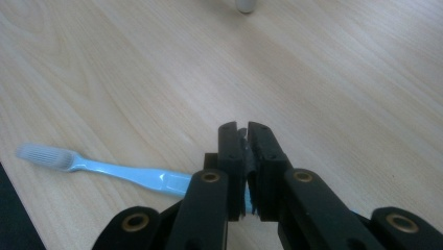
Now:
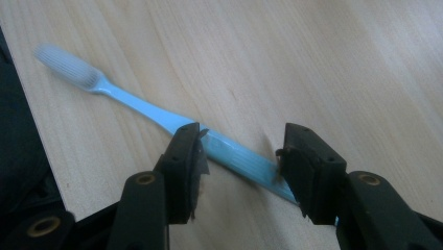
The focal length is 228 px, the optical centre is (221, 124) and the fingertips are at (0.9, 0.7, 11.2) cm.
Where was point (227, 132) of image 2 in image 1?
[192, 170]
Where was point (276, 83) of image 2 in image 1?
[225, 116]
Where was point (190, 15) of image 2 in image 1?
[140, 83]
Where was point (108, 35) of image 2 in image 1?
[76, 120]
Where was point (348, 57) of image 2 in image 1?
[281, 76]
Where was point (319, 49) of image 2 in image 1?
[253, 77]
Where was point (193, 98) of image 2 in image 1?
[157, 149]
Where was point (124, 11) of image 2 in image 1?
[87, 97]
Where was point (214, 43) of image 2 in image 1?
[165, 99]
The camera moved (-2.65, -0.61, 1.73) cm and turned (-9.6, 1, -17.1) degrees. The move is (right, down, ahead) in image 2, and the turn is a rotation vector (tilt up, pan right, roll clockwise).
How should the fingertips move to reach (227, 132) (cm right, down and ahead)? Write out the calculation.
Match in image 1: (192, 170)
Lens distortion: small
Corrected for the turn = (192, 170) rotated by (9.6, -1, 17.1) degrees = (182, 121)
Shift in x = 182 - 227 = -45 px
Pixels from centre = 182 - 221 = -39 px
Depth = (focal length * move right - pixels from centre * move ahead) / shift = (228 * (-2.65) - (-39) * 1.73) / (-45) = (-604.2 - (-67.47)) / (-45) = -536.73 / (-45) = 11.9 cm
Right of the camera = (x - centre x) * depth / focal length = (227 - 221) * 11.9 / 228 = 0.3 cm
Down from the camera = (y - centre y) * depth / focal length = (132 - 124) * 11.9 / 228 = 0.4 cm
From the fingertips = (right, down, depth) - fingertips = (0.3, 0.4, 11.9) - (0.9, 0.7, 11.2) = (-0.6, -0.3, 0.7) cm
Between the fingers? maybe
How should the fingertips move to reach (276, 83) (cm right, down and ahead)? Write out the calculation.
Match in image 1: (225, 116)
Lens distortion: small
Corrected for the turn = (225, 116) rotated by (9.6, -1, 17.1) degrees = (229, 79)
Shift in x = 229 - 276 = -47 px
Pixels from centre = 229 - 221 = 8 px
Depth = (focal length * move right - pixels from centre * move ahead) / shift = (228 * (-2.65) - 8 * 1.73) / (-47) = (-604.2 - 13.84) / (-47) = -618.04 / (-47) = 13.1 cm
Right of the camera = (x - centre x) * depth / focal length = (276 - 221) * 13.1 / 228 = 3.2 cm
Down from the camera = (y - centre y) * depth / focal length = (83 - 124) * 13.1 / 228 = -2.4 cm
From the fingertips = (right, down, depth) - fingertips = (3.2, -2.4, 13.1) - (0.9, 0.7, 11.2) = (2.3, -3.1, 1.9) cm
Between the fingers? no
